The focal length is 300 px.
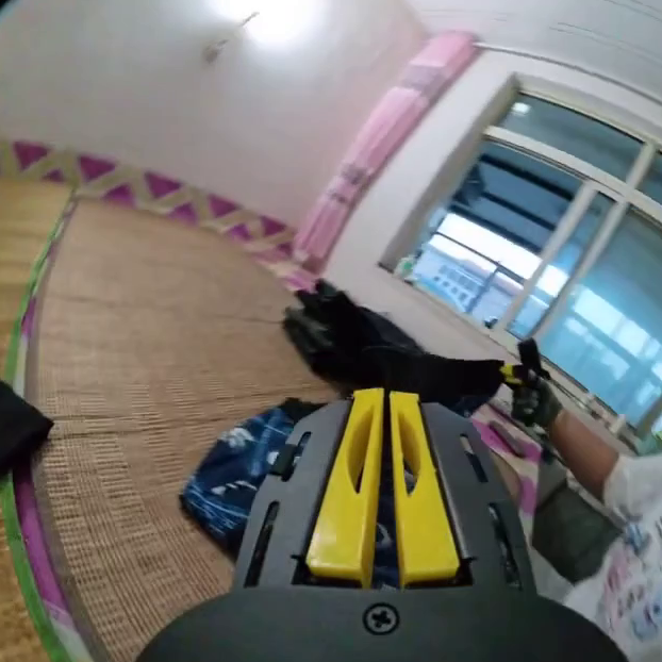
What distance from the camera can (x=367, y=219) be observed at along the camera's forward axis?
1857 millimetres

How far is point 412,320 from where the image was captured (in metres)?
1.59

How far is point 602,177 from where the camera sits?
1.14 m

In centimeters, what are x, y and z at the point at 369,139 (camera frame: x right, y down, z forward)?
(19.1, -124.9, 175.8)

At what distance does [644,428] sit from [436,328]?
1265 millimetres

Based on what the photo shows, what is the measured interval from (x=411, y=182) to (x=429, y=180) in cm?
11.6

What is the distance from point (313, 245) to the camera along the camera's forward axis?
6.407 ft

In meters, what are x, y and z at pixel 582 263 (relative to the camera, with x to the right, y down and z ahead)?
(1.261, -0.422, 1.179)

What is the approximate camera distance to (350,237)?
1920mm

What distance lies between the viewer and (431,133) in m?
1.66

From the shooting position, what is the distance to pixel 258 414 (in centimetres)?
44.5

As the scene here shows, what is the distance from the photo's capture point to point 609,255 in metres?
1.11

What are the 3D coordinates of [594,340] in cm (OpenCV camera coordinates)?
(131.8, -1.7, 113.0)

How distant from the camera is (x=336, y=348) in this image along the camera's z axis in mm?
654

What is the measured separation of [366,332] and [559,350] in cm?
123.1

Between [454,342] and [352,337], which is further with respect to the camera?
[454,342]

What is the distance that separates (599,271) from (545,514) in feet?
4.22

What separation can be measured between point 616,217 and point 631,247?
0.18 m

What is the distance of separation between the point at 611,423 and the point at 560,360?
426 millimetres

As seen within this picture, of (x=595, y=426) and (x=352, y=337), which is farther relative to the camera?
(x=595, y=426)
